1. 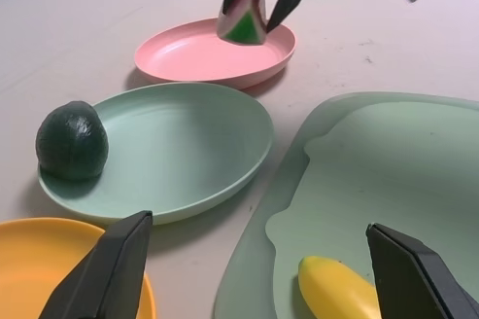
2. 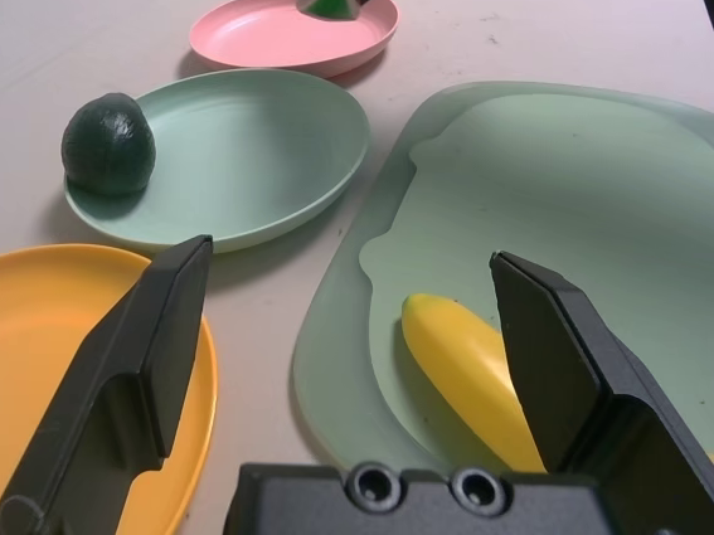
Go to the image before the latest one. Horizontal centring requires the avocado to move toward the right.
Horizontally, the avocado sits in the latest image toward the left.
